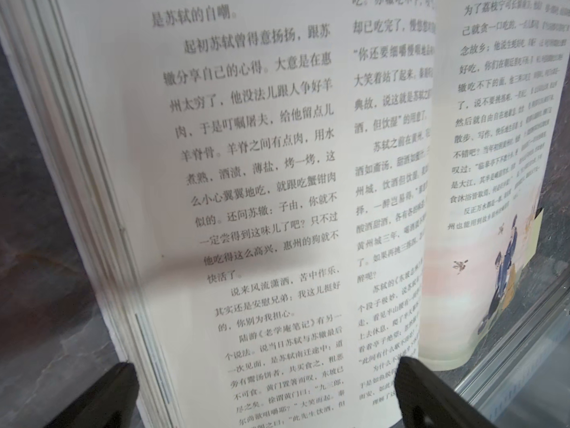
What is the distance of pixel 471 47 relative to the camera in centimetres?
14.0

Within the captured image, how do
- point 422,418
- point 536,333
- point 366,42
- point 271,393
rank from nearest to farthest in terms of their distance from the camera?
point 422,418 → point 366,42 → point 271,393 → point 536,333

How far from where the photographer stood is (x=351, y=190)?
4.98 inches

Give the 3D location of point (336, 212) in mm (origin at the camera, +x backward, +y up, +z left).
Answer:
(-128, 1, -23)

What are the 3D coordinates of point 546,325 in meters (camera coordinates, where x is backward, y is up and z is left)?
(-0.390, -0.141, -0.352)

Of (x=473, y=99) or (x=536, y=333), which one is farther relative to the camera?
(x=536, y=333)

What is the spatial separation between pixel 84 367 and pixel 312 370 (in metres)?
0.11

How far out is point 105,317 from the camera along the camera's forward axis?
0.11 m

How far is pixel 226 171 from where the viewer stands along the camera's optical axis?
110 mm

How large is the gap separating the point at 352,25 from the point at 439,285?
15.6 cm

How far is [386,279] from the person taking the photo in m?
0.15

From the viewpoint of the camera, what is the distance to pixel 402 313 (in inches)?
6.58

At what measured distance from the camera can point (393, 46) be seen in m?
0.11

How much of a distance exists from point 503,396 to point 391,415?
0.960ft

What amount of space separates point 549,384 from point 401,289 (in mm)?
515

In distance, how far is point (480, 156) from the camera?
16.3 centimetres

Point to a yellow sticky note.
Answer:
(535,231)

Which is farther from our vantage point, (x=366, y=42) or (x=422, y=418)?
(x=366, y=42)
